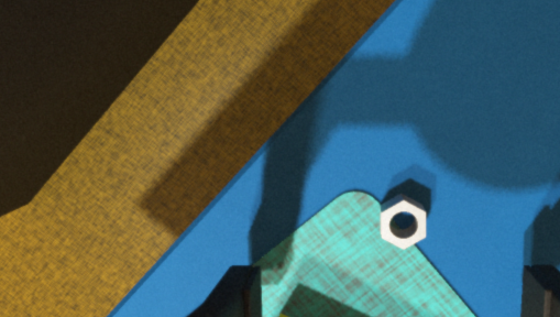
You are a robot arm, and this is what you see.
more remote of point 268,281 and point 506,90 - Point 268,281.
the nut @ 405,233 camera range - 0.158 m.
point 457,274 distance from lens - 0.164 m.
camera depth of point 145,184 - 1.196 m.
